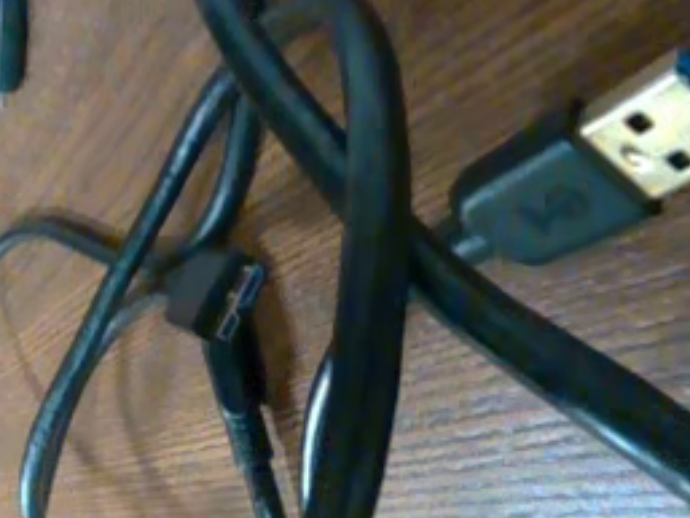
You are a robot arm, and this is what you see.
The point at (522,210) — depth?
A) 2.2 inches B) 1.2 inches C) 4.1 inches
C

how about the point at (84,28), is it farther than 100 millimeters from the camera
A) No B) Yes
B

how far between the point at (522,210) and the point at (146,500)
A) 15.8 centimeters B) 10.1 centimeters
A

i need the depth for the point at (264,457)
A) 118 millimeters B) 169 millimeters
B

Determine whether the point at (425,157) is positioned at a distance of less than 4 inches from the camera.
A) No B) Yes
A

